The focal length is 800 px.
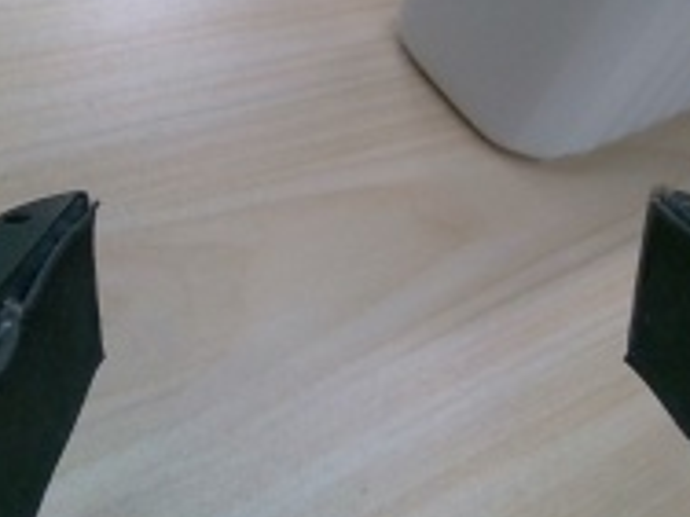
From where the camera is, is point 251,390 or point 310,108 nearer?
point 251,390

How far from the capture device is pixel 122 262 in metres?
0.170

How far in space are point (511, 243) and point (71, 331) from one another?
13.1cm

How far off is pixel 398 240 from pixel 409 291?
0.045 ft

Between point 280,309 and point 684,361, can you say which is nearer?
point 684,361

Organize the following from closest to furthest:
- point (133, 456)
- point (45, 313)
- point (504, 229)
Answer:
point (45, 313) → point (133, 456) → point (504, 229)

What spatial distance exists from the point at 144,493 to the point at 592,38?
133mm

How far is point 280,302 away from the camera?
174mm

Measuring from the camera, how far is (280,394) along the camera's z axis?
0.163m

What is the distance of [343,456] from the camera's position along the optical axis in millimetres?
159

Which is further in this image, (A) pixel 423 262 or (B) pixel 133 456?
(A) pixel 423 262

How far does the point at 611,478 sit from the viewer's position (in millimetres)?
170

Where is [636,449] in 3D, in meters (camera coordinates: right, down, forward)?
(0.061, 0.040, 0.175)

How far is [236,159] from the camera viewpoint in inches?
7.56

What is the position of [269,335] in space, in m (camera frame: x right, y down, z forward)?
(-0.016, 0.016, 0.169)

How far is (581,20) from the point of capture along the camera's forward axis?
0.174 m

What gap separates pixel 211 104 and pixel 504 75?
7.4 cm

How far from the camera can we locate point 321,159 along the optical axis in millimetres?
198

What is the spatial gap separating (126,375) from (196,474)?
0.078 ft

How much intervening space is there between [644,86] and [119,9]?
138mm

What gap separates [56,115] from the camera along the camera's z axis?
0.187m

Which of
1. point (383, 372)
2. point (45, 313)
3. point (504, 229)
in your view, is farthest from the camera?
point (504, 229)

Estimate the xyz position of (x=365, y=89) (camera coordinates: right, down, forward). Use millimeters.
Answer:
(5, -46, 215)
